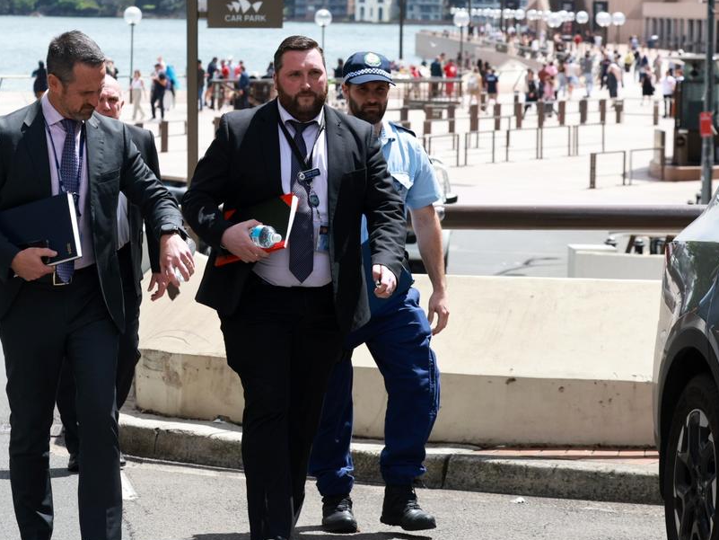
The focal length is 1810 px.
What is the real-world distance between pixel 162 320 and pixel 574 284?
2.08m

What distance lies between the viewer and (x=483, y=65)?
74.3 m

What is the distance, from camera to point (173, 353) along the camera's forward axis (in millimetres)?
8745

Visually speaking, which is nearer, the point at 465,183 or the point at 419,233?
the point at 419,233

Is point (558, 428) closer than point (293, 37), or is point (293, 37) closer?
point (293, 37)

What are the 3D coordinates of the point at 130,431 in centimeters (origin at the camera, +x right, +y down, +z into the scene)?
(-110, 77, 863)

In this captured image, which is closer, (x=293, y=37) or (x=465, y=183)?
(x=293, y=37)

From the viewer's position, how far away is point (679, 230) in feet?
37.9

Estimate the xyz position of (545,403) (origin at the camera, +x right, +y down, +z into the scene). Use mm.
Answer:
(818, 589, 7988)

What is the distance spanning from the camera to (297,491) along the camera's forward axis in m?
6.24

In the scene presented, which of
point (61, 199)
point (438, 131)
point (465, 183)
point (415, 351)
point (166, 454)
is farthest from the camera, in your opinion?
point (438, 131)

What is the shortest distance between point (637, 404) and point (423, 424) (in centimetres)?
141

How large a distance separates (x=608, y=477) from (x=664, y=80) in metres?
58.2

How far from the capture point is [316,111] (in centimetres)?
601

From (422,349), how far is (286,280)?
1.07 meters

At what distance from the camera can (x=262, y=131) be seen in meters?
6.02

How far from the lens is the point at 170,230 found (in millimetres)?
5927

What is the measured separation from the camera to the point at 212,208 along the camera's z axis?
6009 millimetres

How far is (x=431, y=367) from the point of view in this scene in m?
6.94

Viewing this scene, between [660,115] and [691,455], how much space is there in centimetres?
6076

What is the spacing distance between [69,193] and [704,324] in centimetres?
208

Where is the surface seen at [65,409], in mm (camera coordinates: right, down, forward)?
(-1281, 607, 7864)

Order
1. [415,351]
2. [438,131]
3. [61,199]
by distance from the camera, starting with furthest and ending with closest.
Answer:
[438,131], [415,351], [61,199]
